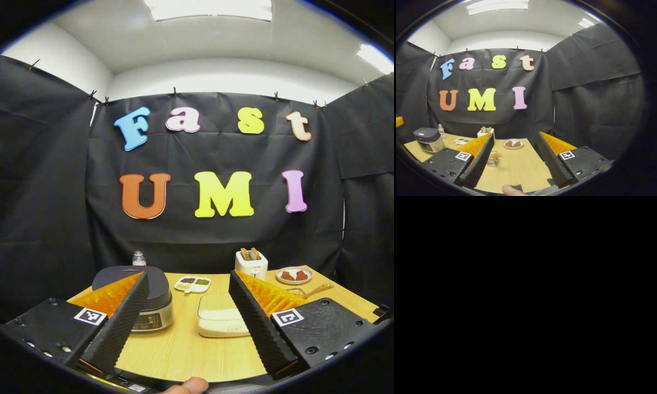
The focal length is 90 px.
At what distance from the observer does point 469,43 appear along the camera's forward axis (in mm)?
975

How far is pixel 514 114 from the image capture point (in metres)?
1.02

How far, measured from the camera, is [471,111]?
2.908ft

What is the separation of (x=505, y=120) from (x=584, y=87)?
37.40 inches

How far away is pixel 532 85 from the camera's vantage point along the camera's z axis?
1.11m

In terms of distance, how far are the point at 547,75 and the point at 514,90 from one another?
1.749ft

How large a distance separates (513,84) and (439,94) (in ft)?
3.45

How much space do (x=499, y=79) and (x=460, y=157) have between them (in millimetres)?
1094

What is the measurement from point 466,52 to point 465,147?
1.47 metres

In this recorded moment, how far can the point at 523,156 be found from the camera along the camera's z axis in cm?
51.5

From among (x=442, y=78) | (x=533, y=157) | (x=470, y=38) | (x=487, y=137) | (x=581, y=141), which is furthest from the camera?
(x=470, y=38)

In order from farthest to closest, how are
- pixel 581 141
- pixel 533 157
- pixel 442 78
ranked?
pixel 442 78 > pixel 581 141 > pixel 533 157

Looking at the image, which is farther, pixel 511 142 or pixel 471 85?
pixel 471 85

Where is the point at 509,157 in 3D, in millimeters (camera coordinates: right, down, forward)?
(-104, 493, 498)

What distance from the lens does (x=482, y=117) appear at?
91.4cm

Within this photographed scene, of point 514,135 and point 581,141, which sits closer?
point 581,141

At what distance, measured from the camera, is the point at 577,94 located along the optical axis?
2.623ft

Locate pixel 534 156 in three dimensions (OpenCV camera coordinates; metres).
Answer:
(0.077, 0.479, 0.504)

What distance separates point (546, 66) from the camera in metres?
1.21

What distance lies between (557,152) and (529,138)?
1.08 metres

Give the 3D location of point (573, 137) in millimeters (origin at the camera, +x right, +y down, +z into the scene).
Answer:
(537, 481, 772)

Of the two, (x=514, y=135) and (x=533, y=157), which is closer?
(x=533, y=157)

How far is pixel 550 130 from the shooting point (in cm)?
109.8
